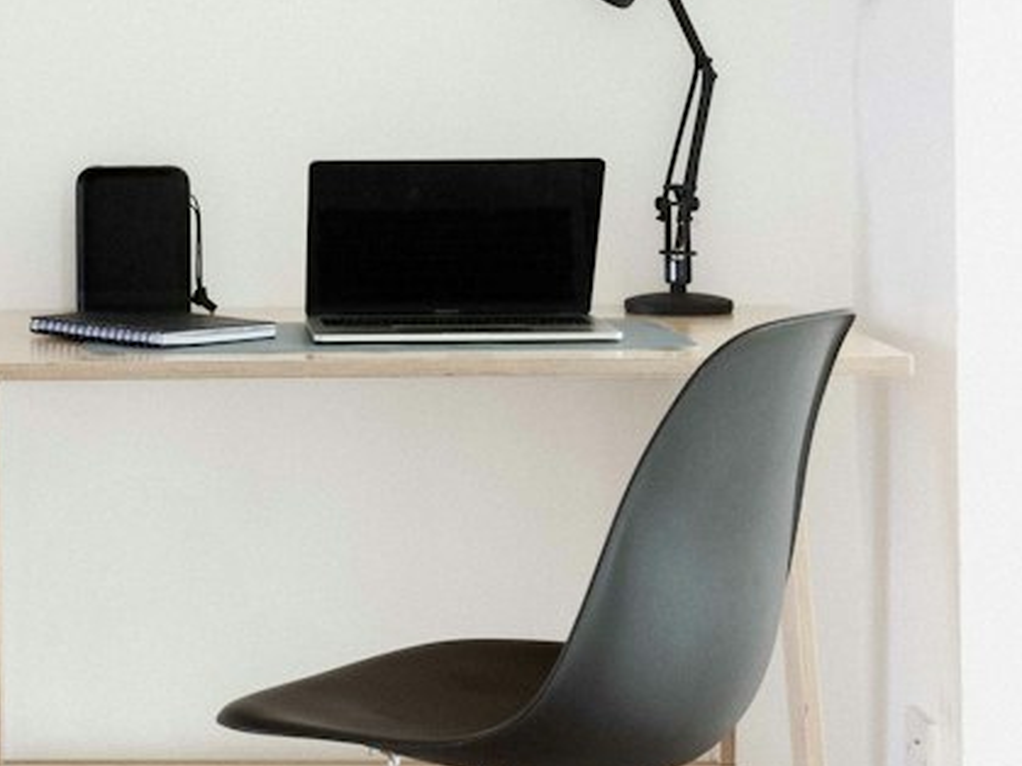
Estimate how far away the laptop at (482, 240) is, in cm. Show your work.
Edge pixels: (306, 254), (598, 250)
Physical span ≈ 32.0 cm
Apparent span = √((598 − 306)² + (254 − 250)²) = 292 px
Focal length ≈ 2570 px
Distance = focal length × physical span ÷ apparent span = 2570 × 32.0 ÷ 292 = 281.6 cm
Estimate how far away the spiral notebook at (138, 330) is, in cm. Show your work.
Edge pixels: (31, 330), (277, 330)
Physical span ≈ 26.9 cm
Apparent span = 277 − 31 = 246 px
Distance = focal length × physical span ÷ apparent span = 2570 × 26.9 ÷ 246 = 281.0 cm
